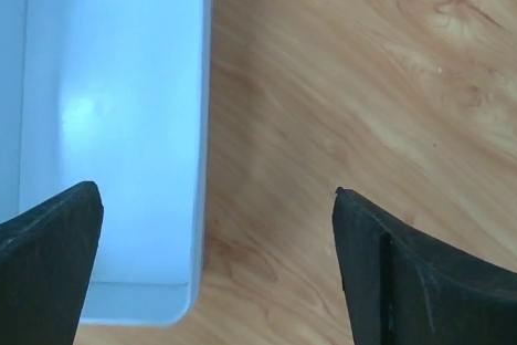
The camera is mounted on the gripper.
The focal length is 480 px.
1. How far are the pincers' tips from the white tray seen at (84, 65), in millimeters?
139 mm
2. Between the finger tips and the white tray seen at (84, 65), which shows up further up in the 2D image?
the white tray seen at (84, 65)
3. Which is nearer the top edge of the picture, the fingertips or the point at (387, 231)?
the fingertips
